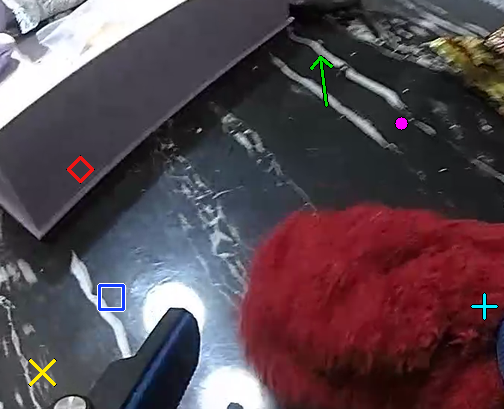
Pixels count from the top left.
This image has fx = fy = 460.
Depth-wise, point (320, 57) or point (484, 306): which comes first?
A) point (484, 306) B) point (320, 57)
A
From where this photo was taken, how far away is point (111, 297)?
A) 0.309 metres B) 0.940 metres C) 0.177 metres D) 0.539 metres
C
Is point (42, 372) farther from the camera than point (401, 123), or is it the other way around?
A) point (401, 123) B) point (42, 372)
A
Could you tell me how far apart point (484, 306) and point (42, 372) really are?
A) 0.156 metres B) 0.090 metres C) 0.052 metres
A
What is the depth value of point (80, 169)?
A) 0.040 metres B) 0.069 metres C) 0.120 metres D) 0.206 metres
D
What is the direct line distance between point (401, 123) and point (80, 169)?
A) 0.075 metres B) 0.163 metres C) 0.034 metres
B
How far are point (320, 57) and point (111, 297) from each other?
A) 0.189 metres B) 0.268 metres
A
